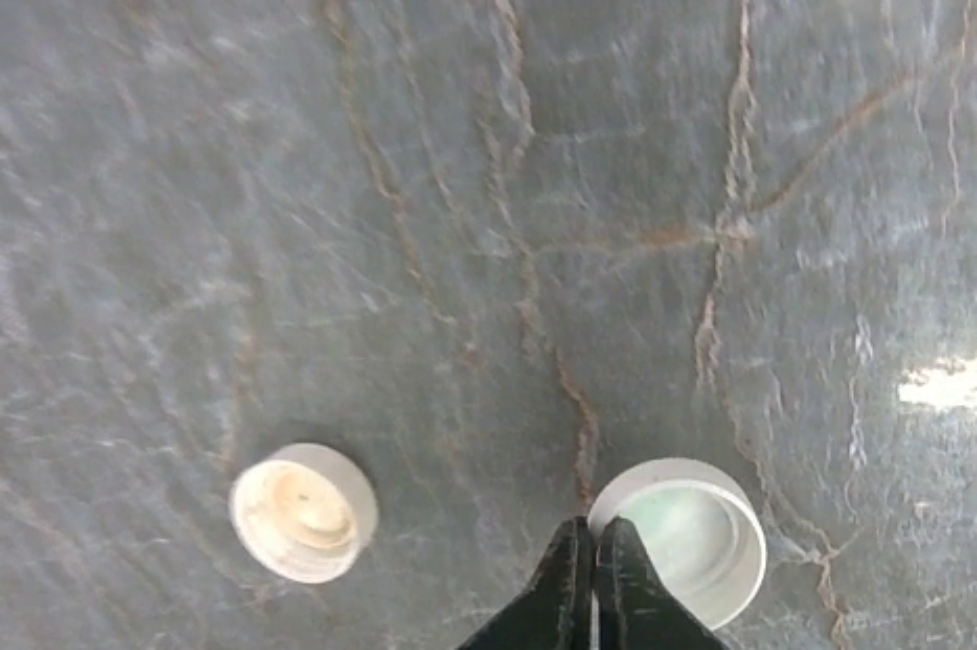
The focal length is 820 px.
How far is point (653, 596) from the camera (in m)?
0.104
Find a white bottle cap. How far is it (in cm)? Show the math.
Pixel: (685, 536)
Opposite edges: (624, 471), (761, 588)
Apparent size = sqrt((761 - 624)^2 + (588 - 471)^2) = 180 px
Real size ≈ 3.4 cm
Distance from the camera = focal length * real size / apparent size = 820 * 3.4 / 180 = 15.5 cm
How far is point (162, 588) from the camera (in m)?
0.213
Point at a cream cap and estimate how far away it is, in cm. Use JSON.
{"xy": [304, 511], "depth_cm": 18.8}
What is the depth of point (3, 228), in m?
0.180
